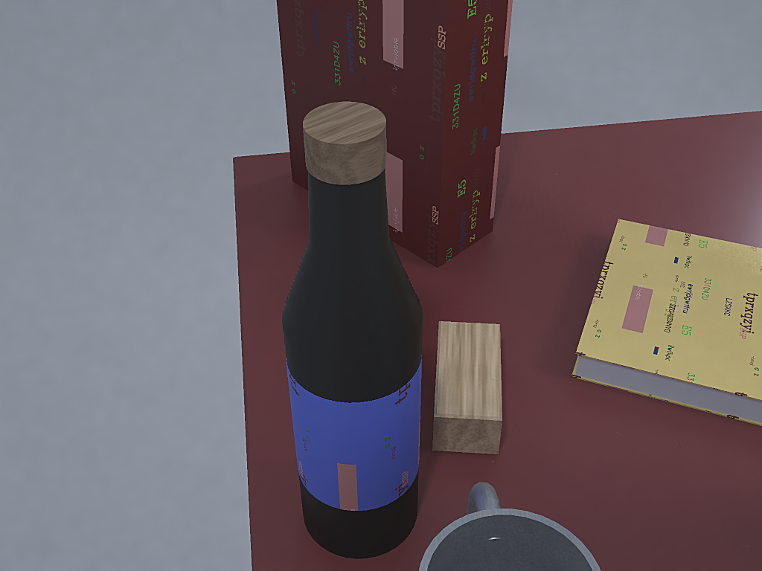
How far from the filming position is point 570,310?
0.59 metres

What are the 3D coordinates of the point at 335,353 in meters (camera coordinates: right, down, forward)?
(-0.018, 0.027, 0.362)

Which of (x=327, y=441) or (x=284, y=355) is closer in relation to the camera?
(x=327, y=441)

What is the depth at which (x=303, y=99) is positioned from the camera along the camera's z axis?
25.39 inches

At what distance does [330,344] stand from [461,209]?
10.73 inches

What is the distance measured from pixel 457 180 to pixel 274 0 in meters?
2.50

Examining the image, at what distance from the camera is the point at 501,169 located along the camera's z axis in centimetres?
72.0

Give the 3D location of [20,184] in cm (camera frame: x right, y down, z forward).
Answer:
(-84.2, -23.7, 211.5)

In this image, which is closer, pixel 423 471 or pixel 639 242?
pixel 423 471

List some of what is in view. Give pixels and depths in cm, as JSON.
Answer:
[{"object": "block", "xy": [468, 388], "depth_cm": 49.8}]

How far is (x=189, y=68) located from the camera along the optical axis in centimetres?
255.4

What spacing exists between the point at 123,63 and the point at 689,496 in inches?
94.53

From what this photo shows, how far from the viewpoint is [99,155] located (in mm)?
2209

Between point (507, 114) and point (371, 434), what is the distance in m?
2.04

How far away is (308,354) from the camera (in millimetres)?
367

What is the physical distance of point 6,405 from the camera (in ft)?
5.20

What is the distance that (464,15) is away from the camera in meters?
0.52

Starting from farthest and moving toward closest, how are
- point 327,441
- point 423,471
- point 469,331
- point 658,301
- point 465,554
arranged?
1. point 658,301
2. point 469,331
3. point 423,471
4. point 327,441
5. point 465,554
